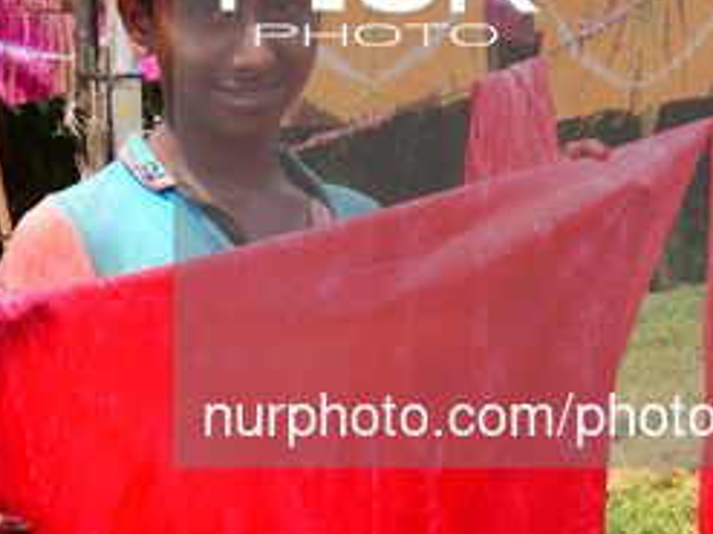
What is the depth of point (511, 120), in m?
2.07
